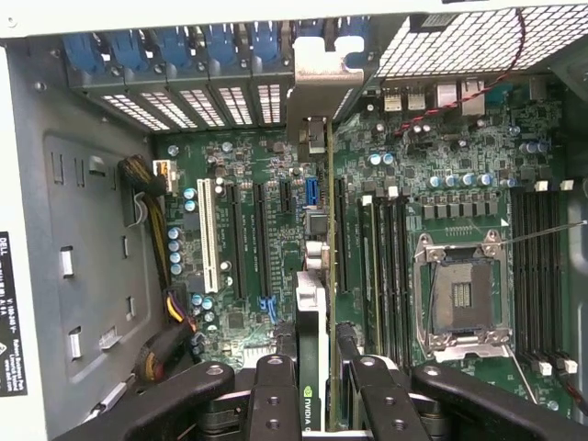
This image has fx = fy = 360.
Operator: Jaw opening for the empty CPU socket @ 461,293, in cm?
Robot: Roughly 7.7 centimeters.
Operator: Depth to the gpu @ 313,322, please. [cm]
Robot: The depth is 13.5 centimeters.
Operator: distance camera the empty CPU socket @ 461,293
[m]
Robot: 0.289 meters from the camera.
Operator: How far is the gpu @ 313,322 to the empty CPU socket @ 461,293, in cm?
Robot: About 20.1 centimeters apart.
